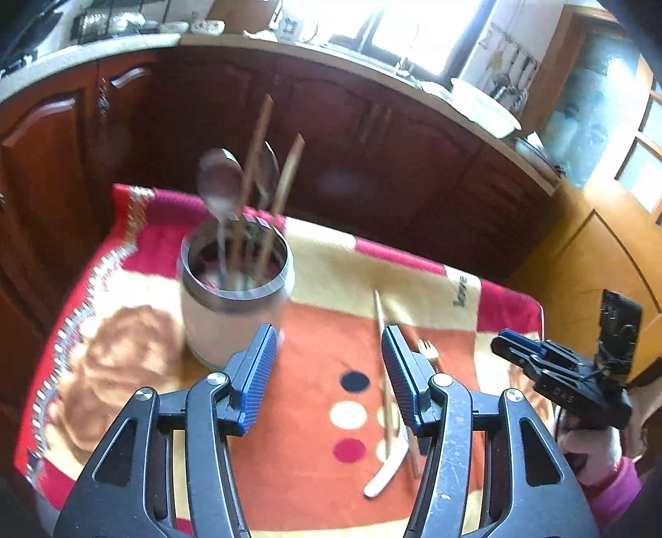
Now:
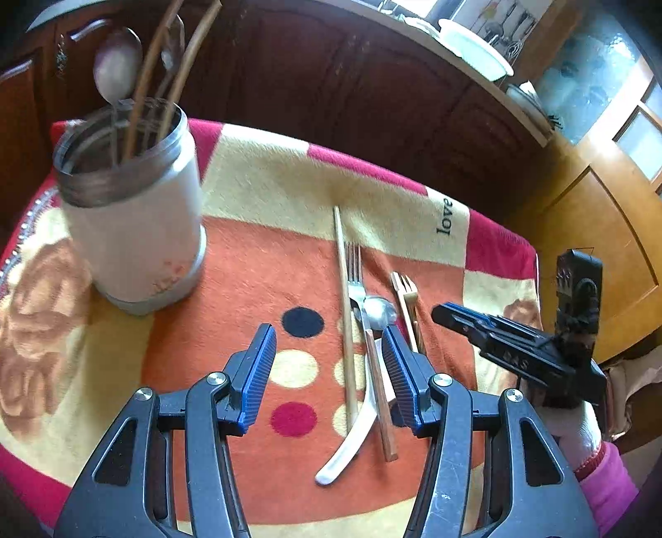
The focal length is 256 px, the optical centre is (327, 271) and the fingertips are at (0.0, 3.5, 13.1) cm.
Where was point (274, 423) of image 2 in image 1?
[335, 453]
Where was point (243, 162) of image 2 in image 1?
[305, 256]
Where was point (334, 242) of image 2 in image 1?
[376, 319]
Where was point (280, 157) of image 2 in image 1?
[334, 251]
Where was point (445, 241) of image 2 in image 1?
[460, 311]
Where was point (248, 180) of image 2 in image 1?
[310, 271]
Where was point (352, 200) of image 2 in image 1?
[388, 285]
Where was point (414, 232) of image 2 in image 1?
[436, 306]
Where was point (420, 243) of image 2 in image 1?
[441, 315]
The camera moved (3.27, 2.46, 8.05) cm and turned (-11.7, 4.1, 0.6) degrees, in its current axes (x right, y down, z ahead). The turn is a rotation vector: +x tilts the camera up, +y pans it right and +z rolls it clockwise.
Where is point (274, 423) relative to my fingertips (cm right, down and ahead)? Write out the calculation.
In image 1: (335, 453)
Lens distortion: too large to triangulate
Depth by eye ~ 16.2 cm
Right of the camera ~ -3.9 cm
Down from the camera ~ 11.2 cm
Offset = (right, down, depth) - fingertips = (-3.9, 11.2, 16.2) - (0.0, 3.5, 13.1) = (-3.9, 7.7, 3.1) cm
Between the fingers? no
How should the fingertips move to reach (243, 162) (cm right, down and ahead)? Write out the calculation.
In image 1: (305, 256)
Lens distortion: too large to triangulate
Depth by eye ~ 23.1 cm
Right of the camera ~ -8.5 cm
Down from the camera ~ -11.0 cm
Offset = (right, down, depth) - fingertips = (-8.5, -11.0, 23.1) - (0.0, 3.5, 13.1) = (-8.5, -14.5, 10.0) cm
Between the fingers? no
